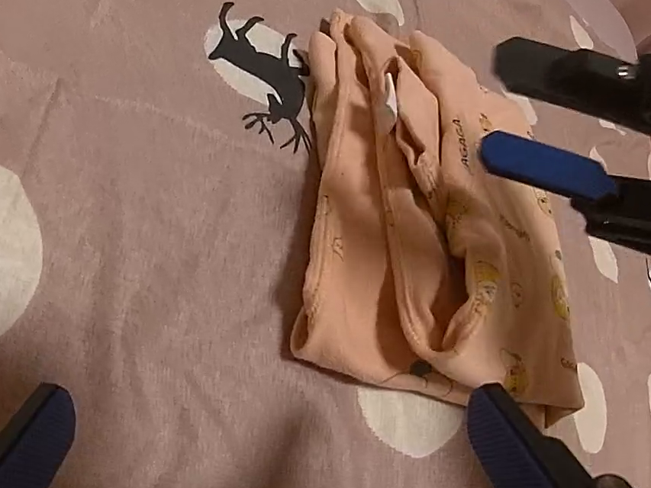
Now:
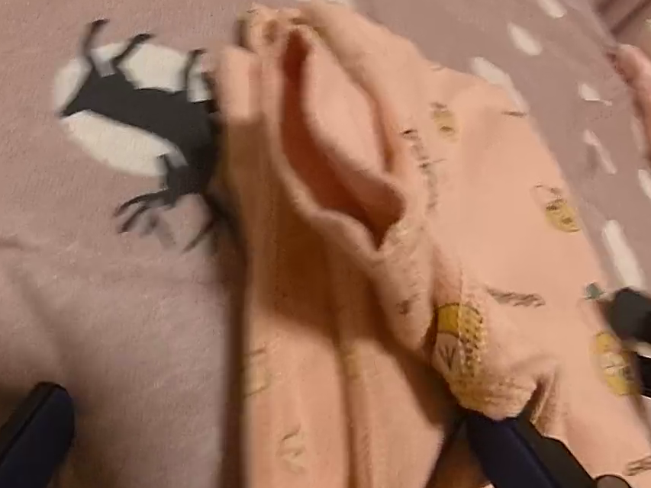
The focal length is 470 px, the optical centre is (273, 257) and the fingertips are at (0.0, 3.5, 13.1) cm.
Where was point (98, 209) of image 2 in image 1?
[231, 115]
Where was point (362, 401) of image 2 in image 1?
[396, 235]
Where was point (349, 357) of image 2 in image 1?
[389, 213]
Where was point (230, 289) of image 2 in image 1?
[307, 176]
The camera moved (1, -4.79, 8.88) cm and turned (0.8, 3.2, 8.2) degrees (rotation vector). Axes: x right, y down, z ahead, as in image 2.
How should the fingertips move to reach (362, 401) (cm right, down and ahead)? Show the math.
Match in image 1: (396, 235)
Lens distortion: small
With the camera's turn undone = (396, 235) rotated by (-0.8, -3.2, -8.2) degrees = (364, 227)
Disparity in y = 227 − 401 = -174 px
Pixels from centre = 227 − 257 = -30 px
Depth = (focal length × move down − pixels from centre × move ahead) ÷ disparity = (470 × (-4.79) − (-30) × 8.88) ÷ (-174) = (-2251.3 − (-266.4)) ÷ (-174) = -1984.9 ÷ (-174) = 11.4 cm
Right of the camera ≈ 2.3 cm
Down from the camera ≈ 3.7 cm
Offset = (right, down, depth) − fingertips = (2.3, 3.7, 11.4) − (0.0, 3.5, 13.1) = (2.3, 0.2, -1.7) cm
Is that point where the fingertips would close? maybe
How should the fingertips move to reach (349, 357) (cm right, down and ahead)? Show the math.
Match in image 1: (389, 213)
Lens distortion: small
With the camera's turn undone = (389, 213) rotated by (-0.8, -3.2, -8.2) degrees = (355, 206)
Disparity in y = 206 − 357 = -151 px
Pixels from centre = 206 − 257 = -51 px
Depth = (focal length × move down − pixels from centre × move ahead) ÷ disparity = (470 × (-4.79) − (-51) × 8.88) ÷ (-151) = (-2251.3 − (-452.88)) ÷ (-151) = -1798.42 ÷ (-151) = 11.9 cm
Right of the camera = (x − centre x) × depth ÷ focal length = (349 − 273) × 11.9 ÷ 470 = 1.9 cm
Down from the camera = (y − centre y) × depth ÷ focal length = (357 − 257) × 11.9 ÷ 470 = 2.5 cm
Offset = (right, down, depth) − fingertips = (1.9, 2.5, 11.9) − (0.0, 3.5, 13.1) = (1.9, -1.0, -1.2) cm
Is that point where the fingertips would close? maybe
